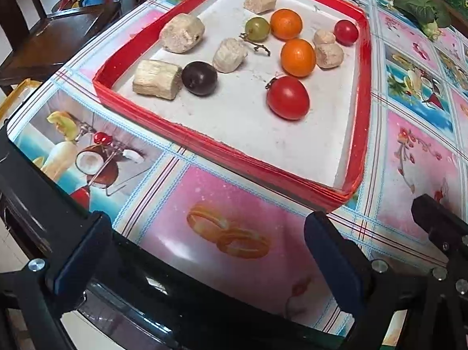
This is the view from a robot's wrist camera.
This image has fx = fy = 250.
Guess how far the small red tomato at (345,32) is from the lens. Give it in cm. 23.0cm or so.
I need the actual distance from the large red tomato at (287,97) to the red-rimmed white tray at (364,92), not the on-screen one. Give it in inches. I'd say 3.1in.
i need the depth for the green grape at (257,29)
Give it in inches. That's 8.7in.
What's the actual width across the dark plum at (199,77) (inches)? Around 1.1in across.
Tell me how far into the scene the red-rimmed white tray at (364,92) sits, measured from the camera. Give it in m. Close to 0.176m.
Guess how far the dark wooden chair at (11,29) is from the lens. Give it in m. Roughly 0.605m from the viewpoint.
